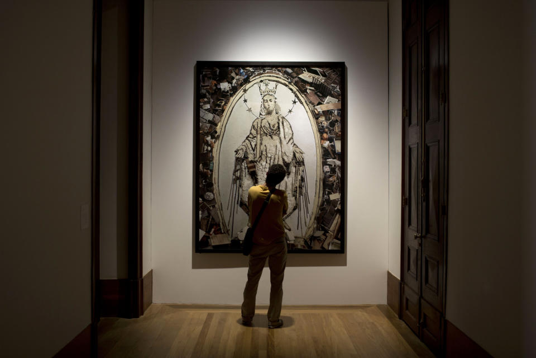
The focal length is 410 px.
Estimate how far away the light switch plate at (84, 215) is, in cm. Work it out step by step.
Opposite edges: (85, 204), (85, 229)
True size ≈ 15.8 cm
Apparent size = 229 - 204 = 25 px
Distance = focal length * true size / apparent size = 410 * 15.8 / 25 = 259.1 cm
